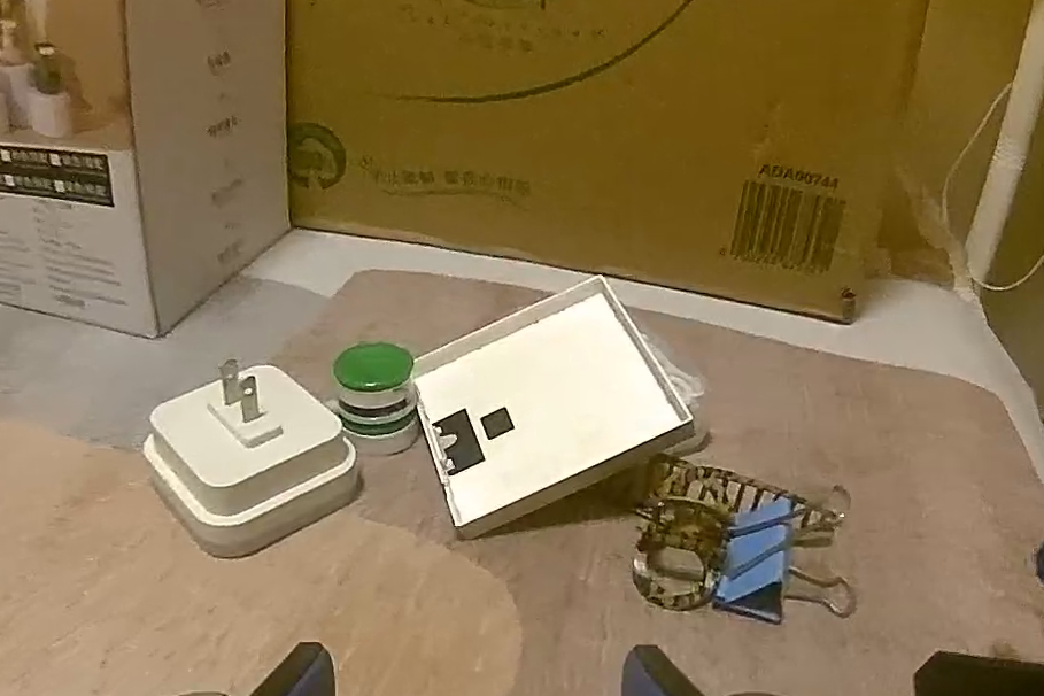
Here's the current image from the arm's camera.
Do you know how wide the tilted white box lid at column 555, row 416 is?
1. 9.1 cm
2. 16.1 cm
1
Which is farther away in this picture, the tortoiseshell hair clip at column 682, row 531 or the large cardboard carton at column 563, row 14?
1. the large cardboard carton
2. the tortoiseshell hair clip
1
The brown mat at column 161, row 597 and the white product box at column 126, row 116: which one is nearer to the camera?
1. the white product box
2. the brown mat
2
Planning a pinch grasp: is the white plug adapter at column 249, row 461 narrower than the 3 cm finger gap?
1. No
2. Yes
1
What is the direct line distance between the blue binder clip at column 766, row 571 and the tortoiseshell hair clip at column 682, row 531?
1. 3.7 cm
2. 5.8 cm
3. 2.4 cm
1
